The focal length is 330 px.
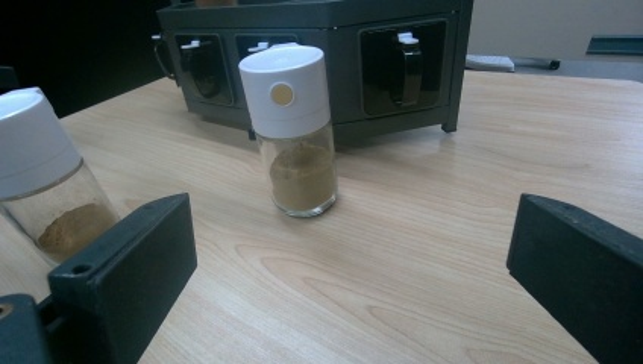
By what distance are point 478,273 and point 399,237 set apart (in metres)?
0.061

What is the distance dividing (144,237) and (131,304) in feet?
0.044

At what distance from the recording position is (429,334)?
0.195 metres

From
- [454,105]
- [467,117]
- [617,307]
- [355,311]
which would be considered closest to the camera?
[617,307]

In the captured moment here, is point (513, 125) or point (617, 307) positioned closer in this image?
point (617, 307)

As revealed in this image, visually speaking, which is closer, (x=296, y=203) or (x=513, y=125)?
(x=296, y=203)

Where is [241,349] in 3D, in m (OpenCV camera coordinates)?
(-0.048, 0.102, 0.200)

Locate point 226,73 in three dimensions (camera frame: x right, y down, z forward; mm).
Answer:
(-110, -127, 385)

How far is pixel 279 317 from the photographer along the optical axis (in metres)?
0.215

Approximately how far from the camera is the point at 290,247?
26.5 cm

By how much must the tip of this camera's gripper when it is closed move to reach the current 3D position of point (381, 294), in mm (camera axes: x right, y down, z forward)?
(32, 69, 108)

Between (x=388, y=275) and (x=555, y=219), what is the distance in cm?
16.5

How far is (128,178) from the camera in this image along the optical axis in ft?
1.280

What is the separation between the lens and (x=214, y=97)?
422mm

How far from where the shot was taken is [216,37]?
36.6 centimetres

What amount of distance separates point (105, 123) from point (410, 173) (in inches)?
20.57

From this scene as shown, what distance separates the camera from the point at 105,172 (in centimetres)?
41.0

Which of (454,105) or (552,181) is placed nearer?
(552,181)

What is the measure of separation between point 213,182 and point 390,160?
0.193 meters

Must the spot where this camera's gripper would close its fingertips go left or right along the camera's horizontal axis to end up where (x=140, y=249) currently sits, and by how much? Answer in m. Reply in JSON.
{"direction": "left", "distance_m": 0.047}

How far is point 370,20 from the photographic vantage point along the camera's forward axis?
0.956ft

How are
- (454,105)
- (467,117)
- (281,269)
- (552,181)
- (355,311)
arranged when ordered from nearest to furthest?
(355,311), (281,269), (552,181), (454,105), (467,117)

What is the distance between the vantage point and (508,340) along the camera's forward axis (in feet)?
0.611

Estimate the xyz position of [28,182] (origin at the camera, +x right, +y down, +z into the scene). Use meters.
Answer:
(-0.191, 0.000, 0.213)

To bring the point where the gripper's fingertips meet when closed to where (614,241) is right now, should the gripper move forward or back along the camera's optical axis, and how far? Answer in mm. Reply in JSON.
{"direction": "back", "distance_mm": 45}

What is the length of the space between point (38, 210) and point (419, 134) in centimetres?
36.2

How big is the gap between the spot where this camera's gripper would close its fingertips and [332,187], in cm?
17.3
